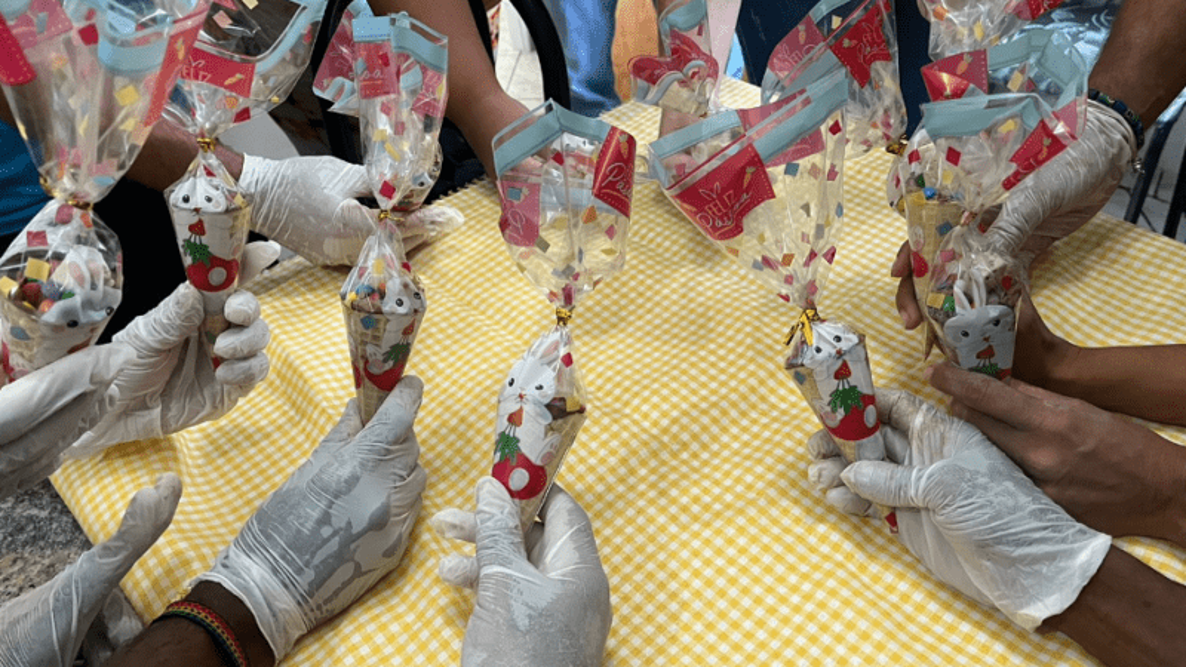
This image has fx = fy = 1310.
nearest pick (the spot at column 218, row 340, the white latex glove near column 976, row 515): the white latex glove near column 976, row 515
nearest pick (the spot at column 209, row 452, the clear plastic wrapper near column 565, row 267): the clear plastic wrapper near column 565, row 267
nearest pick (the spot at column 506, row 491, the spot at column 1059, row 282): the spot at column 506, row 491
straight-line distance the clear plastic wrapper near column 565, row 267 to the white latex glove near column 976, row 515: 29.6cm
